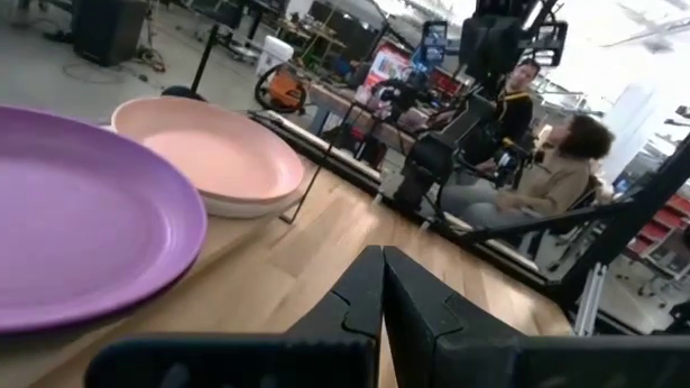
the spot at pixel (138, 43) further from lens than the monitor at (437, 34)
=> yes
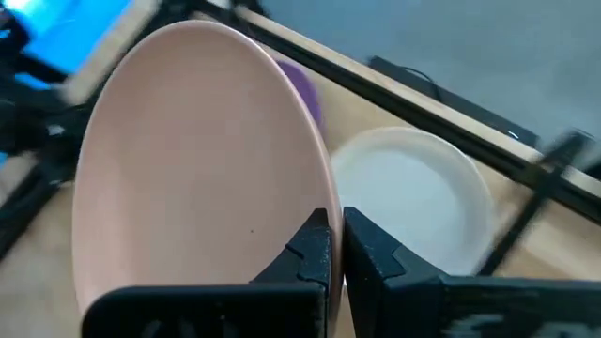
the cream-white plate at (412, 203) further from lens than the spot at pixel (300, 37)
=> no
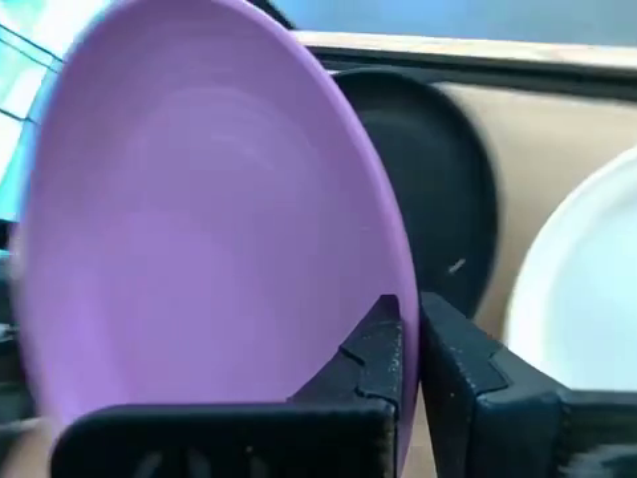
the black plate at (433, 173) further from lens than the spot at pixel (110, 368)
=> yes
